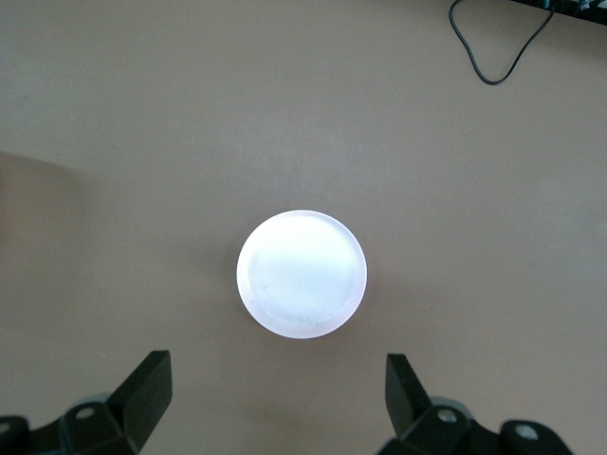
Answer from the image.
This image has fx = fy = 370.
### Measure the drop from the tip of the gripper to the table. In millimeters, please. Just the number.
376

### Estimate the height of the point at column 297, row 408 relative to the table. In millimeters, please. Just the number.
0

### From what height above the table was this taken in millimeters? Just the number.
536

